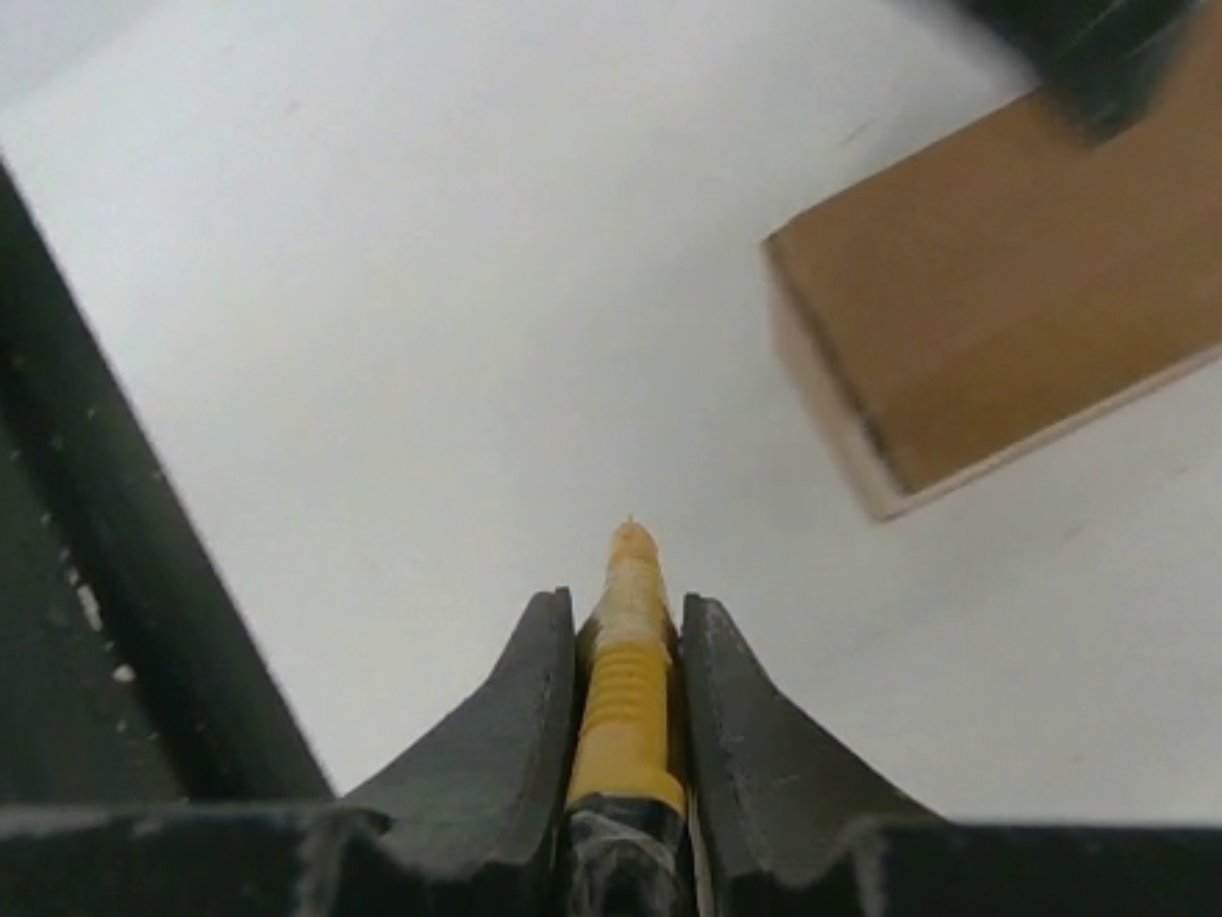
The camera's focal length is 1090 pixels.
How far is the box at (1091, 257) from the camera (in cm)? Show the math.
Actual size: about 6.1 cm
Edge pixels: (1011, 104), (1157, 382)
Size in pixels = sqrt((1157 - 1011)^2 + (382 - 104)^2) = 314 px
Depth = focal length * actual size / size in pixels = 1090 * 6.1 / 314 = 21.2 cm
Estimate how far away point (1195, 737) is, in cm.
28.7
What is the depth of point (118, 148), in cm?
36.4
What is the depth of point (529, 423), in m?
0.329
